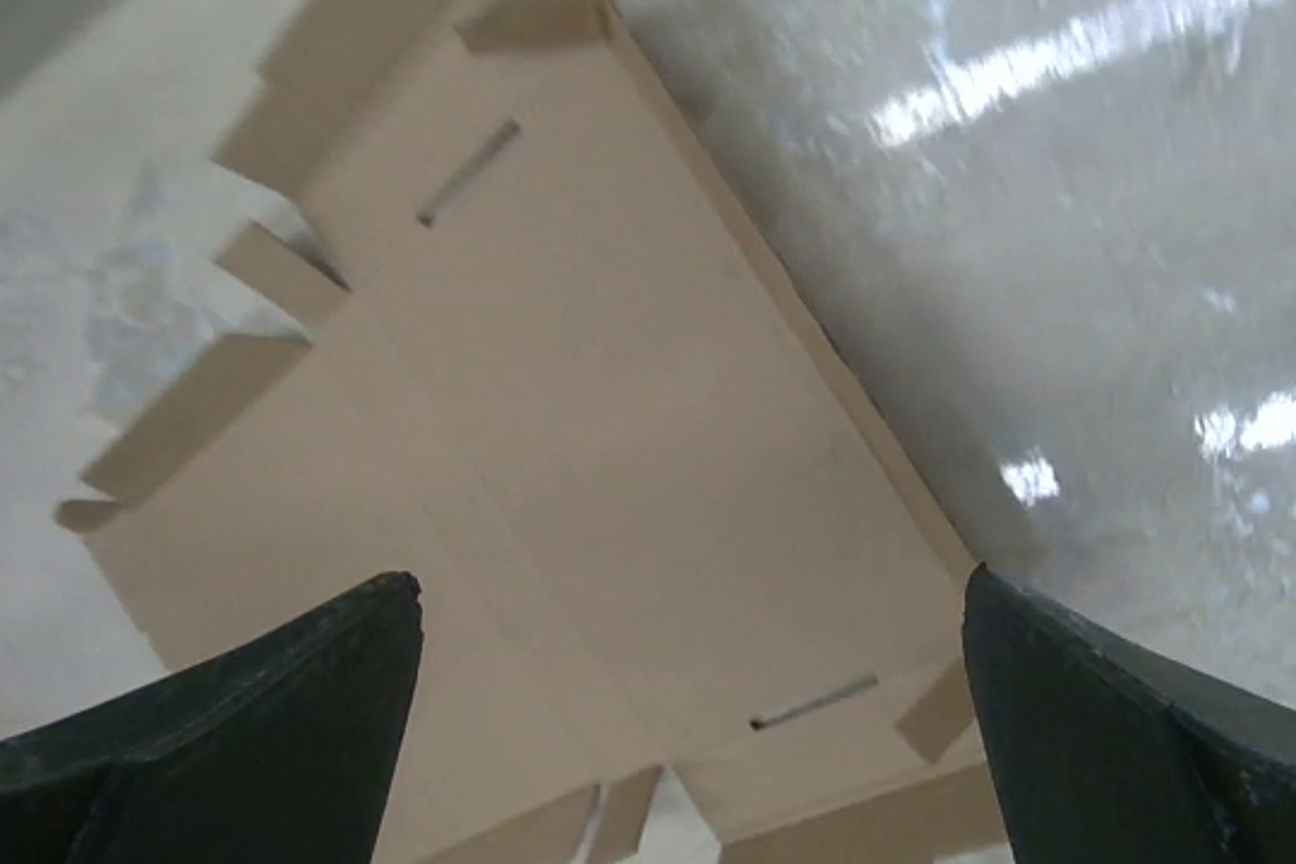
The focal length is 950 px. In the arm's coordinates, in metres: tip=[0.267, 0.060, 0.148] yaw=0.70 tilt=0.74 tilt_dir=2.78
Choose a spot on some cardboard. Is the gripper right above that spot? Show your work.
Cardboard: at (567, 399)
Going straight down, the gripper lands at: (884, 432)
Gap right in the picture ≈ -0.102 m
Gap up in the picture ≈ 0.003 m
Picture right, in the arm's axes = (cos(yaw), sin(yaw)) = (cos(0.70), sin(0.70)) = (0.765, 0.644)
Picture up, in the arm's axes = (-sin(yaw), cos(yaw)) = (-0.644, 0.765)
Move = gap right × picture right + gap up × picture up = -0.102 × (0.765, 0.644) + 0.003 × (-0.644, 0.765) = (-0.080, -0.063) m
New position = tip + move = (0.267, 0.060) + (-0.080, -0.063) = (0.187, -0.003) m
Distance to move = √((-0.080)² + (-0.063)²) = 0.102 m
Lined up (within 0.02 m)? 0.102 ≥ 0.02, so no
